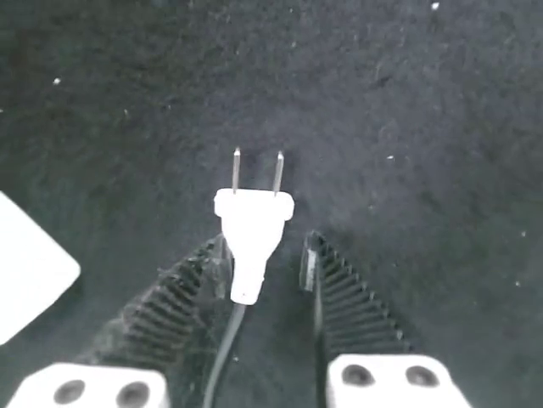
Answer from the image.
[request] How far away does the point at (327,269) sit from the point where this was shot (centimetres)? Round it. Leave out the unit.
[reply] 11
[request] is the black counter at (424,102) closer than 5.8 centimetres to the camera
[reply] no
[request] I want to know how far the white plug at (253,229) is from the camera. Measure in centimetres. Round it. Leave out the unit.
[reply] 11
